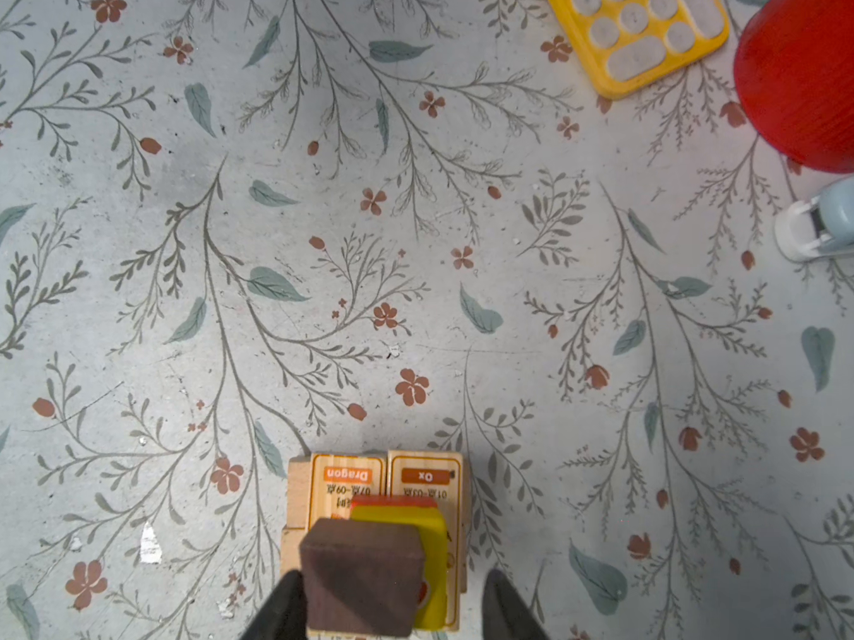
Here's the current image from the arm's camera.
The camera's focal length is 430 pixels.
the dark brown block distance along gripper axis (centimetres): 1.0
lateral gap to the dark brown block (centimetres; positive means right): -0.7
